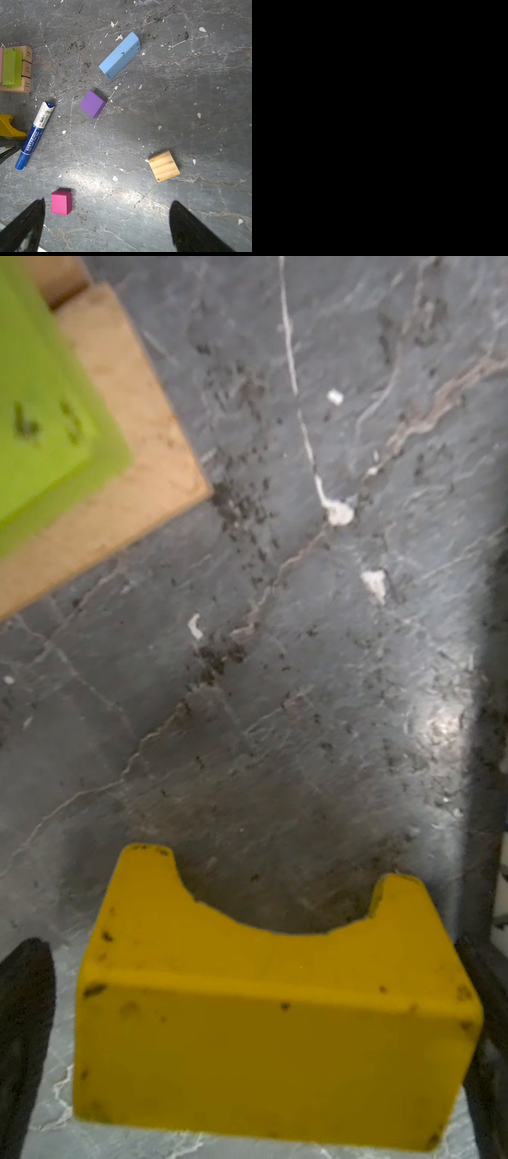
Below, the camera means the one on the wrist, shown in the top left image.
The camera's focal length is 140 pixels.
Relative to the gripper, the tan cube located at (164, 166) is on the right.
Right now, the yellow arch located at (6, 128) is 245 millimetres from the gripper tips.
Seen from the gripper's frame, the fingertips reach the tower located at (11, 66) by moving 165 millimetres to the left, 65 millimetres up and 204 millimetres forward.
